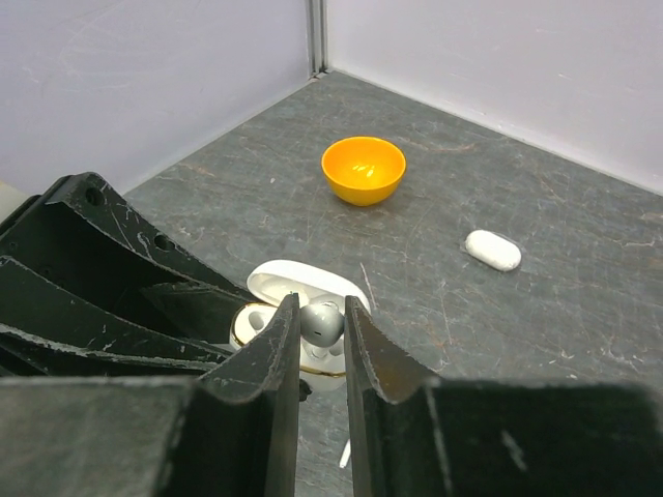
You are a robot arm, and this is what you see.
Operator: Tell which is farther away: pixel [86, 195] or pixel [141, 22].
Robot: pixel [141, 22]
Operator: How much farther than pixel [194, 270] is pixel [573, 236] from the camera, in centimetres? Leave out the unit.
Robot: 35
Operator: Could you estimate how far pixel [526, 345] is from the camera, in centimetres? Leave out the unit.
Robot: 43
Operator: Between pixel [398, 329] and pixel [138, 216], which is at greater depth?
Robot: pixel [398, 329]
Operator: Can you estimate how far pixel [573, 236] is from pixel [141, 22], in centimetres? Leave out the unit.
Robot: 66
